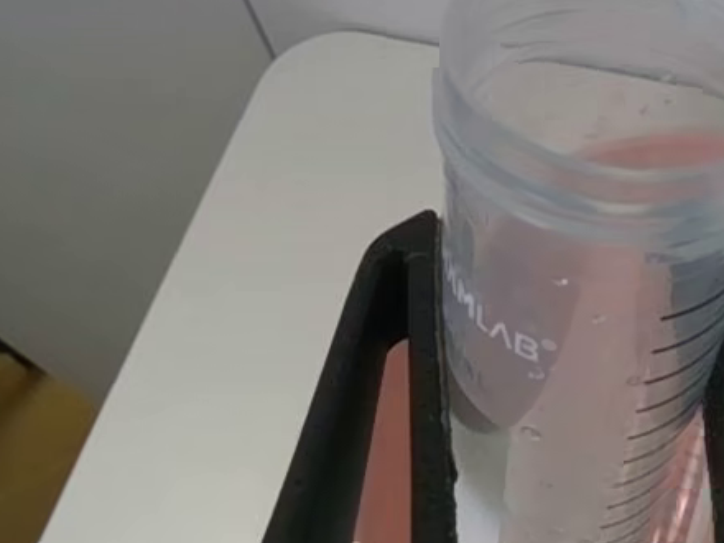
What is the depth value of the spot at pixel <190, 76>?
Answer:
It's roughly 45.2 cm from the lens.
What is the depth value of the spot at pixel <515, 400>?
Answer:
It's roughly 11.0 cm from the lens.
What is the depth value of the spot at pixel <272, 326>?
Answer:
It's roughly 34.5 cm from the lens.
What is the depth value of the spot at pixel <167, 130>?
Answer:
It's roughly 50.7 cm from the lens.
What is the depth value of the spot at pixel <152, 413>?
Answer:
It's roughly 34.2 cm from the lens.
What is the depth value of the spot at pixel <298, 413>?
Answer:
It's roughly 33.0 cm from the lens.
